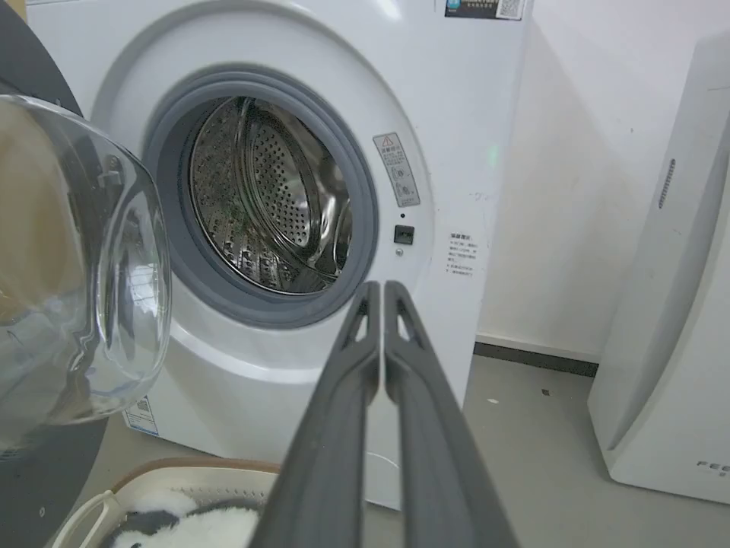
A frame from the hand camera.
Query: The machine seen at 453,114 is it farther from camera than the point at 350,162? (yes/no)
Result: no
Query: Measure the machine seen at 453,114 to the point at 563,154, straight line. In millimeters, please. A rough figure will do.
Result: 536
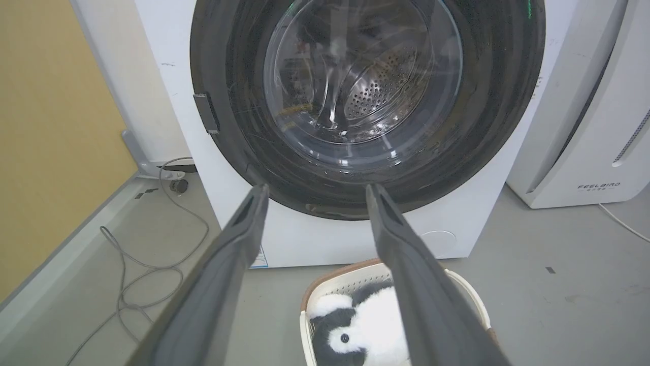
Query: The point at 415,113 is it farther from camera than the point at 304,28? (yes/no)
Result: yes
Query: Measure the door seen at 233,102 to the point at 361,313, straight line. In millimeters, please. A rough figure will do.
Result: 420
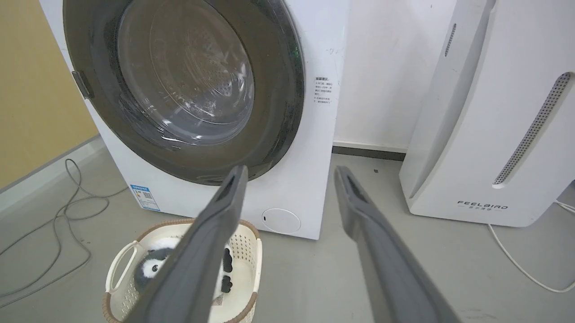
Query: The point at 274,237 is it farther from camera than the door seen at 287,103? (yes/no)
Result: yes
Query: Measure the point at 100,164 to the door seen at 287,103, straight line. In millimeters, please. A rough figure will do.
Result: 1093
